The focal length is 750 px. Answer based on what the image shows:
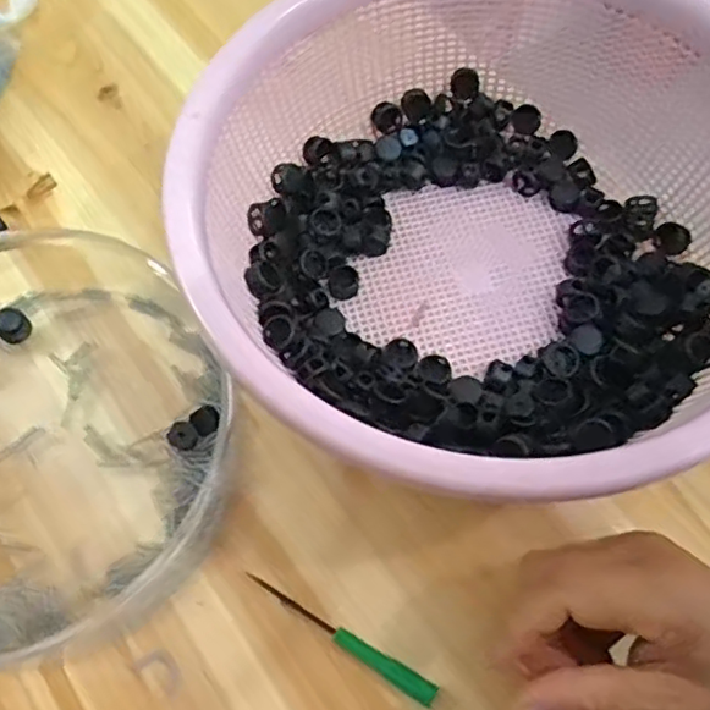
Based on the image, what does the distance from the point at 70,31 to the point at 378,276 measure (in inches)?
11.48

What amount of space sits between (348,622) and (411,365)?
0.405 ft

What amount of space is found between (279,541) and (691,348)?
0.692 feet

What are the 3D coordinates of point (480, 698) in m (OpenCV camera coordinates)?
(0.053, 0.145, 0.318)

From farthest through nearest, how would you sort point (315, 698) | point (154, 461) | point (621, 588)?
point (154, 461)
point (315, 698)
point (621, 588)

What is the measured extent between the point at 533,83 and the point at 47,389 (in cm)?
31.7

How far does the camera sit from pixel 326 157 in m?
0.422

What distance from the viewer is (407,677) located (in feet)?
1.043

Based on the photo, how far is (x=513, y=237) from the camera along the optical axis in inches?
16.47

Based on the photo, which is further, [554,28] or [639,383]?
[554,28]

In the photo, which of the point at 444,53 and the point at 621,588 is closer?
the point at 621,588

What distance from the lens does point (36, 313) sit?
40.6 cm

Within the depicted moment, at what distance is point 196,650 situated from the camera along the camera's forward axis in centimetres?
33.2

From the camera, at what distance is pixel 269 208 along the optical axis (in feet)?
1.284

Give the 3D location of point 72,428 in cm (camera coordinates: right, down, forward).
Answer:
(-14.4, 3.7, 37.8)

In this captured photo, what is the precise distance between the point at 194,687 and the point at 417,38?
1.128ft

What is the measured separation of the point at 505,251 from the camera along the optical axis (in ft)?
1.361

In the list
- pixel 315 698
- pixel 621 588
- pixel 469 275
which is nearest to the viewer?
pixel 621 588

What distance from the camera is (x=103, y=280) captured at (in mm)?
419

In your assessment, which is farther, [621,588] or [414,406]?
[414,406]

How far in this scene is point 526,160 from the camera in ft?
1.395

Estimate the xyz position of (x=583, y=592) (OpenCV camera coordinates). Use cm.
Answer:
(8.2, 8.5, 27.1)

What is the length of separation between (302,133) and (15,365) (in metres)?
0.199
